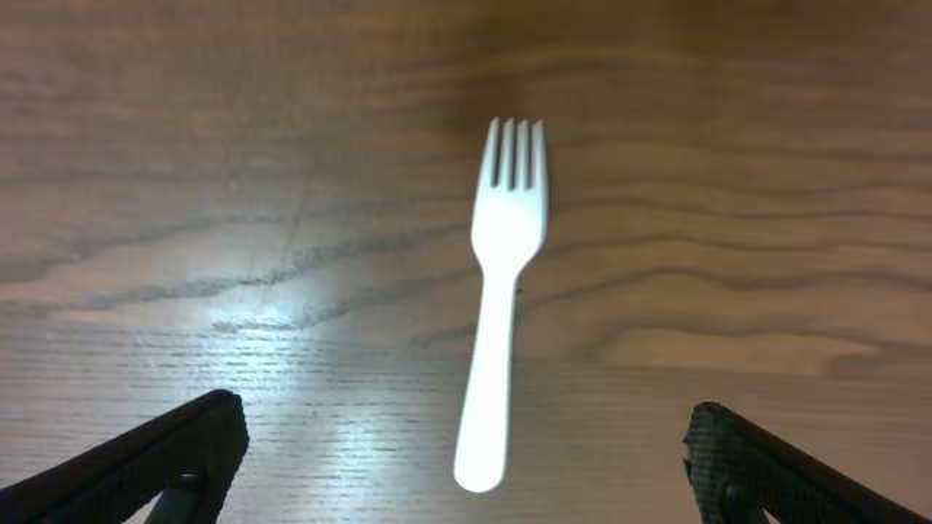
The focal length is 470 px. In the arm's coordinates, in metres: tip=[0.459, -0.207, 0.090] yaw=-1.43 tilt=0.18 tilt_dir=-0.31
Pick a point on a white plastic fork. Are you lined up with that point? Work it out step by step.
White plastic fork: pixel (510, 216)
Where the gripper would land: (443, 283)
Gap right in the picture ~ 0.023 m
Gap up in the picture ~ 0.029 m
Picture right, in the arm's axes = (cos(yaw), sin(yaw)) = (cos(-1.43), sin(-1.43)) = (0.140, -0.990)
Picture up, in the arm's axes = (-sin(yaw), cos(yaw)) = (0.990, 0.140)
Move = gap right * picture right + gap up * picture up = 0.023 * (0.140, -0.990) + 0.029 * (0.990, 0.140) = (0.032, -0.019) m
New position = tip + move = (0.459, -0.207) + (0.032, -0.019) = (0.491, -0.226) m
Distance to move = sqrt(0.032**2 + (-0.019)**2) = 0.037 m
Lined up (within 0.02 m)? 0.037 >= 0.02, so no
